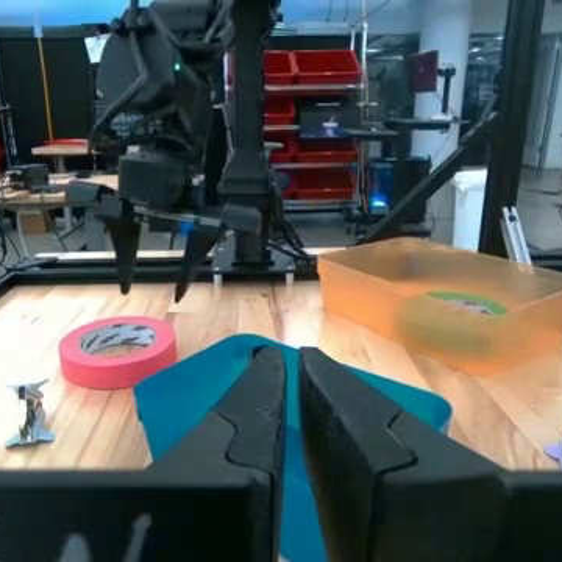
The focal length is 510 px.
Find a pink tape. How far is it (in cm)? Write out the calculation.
Position in the image: (92, 372)
Opposite edges: (62, 361), (174, 344)
Size in the image = sqrt((174 - 62)^2 + (361 - 344)^2) = 113 px
Actual size ≈ 10.8 cm
Depth = focal length * actual size / size in the image = 510 * 10.8 / 113 = 48.7 cm
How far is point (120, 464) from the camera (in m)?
0.37
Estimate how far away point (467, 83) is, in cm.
360.3
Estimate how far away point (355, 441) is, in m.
0.07
